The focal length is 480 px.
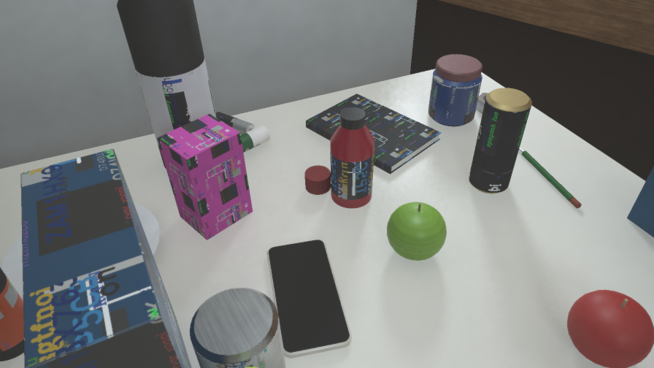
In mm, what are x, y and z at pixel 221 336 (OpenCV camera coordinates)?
(-76, 110, 348)

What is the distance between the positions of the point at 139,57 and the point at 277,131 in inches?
9.93

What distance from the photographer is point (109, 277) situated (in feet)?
0.874

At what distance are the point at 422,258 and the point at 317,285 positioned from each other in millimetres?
120

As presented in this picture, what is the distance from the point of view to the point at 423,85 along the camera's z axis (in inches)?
34.72

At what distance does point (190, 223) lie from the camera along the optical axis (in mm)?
608

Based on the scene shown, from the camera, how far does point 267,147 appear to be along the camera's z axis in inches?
29.15

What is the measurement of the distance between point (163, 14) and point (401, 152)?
363 mm

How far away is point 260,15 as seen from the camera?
3.129 feet

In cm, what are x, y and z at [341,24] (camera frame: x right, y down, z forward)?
(3.2, -34.2, 103.6)

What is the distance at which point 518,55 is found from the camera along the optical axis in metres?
2.450

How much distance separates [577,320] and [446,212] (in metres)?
0.214

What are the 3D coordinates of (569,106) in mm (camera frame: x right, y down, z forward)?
(1035, -328, 2058)

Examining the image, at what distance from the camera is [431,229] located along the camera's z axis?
0.522 m

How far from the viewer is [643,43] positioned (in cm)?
242.7

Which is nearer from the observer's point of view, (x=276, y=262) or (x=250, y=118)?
(x=276, y=262)

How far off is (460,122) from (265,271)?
404mm

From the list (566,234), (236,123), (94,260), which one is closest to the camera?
(94,260)

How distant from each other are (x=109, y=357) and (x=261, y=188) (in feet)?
1.409

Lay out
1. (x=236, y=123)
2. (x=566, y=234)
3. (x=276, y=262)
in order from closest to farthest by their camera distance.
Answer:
(x=276, y=262), (x=566, y=234), (x=236, y=123)

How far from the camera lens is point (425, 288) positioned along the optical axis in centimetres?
52.8
